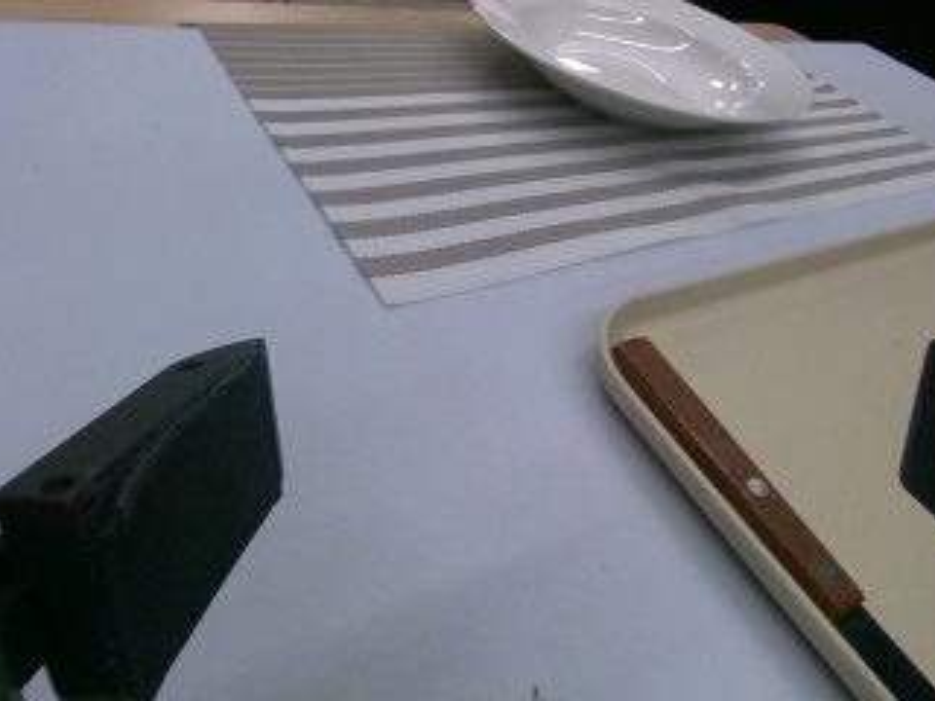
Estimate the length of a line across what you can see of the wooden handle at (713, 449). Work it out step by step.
Real size ≈ 9.5 cm
Opposite edges: (623, 343), (849, 610)
Size in the image = √((849 - 623)² + (610 - 343)²) = 350 px
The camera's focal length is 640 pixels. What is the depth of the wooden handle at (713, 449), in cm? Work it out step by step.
Distance = focal length · real size / size in the image = 640 · 9.5 / 350 = 17.4 cm
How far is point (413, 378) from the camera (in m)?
0.20
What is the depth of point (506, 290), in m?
0.23
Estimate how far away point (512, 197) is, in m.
0.28
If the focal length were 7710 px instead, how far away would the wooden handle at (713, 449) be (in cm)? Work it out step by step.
Distance = focal length · real size / size in the image = 7710 · 9.5 / 350 = 209.3 cm
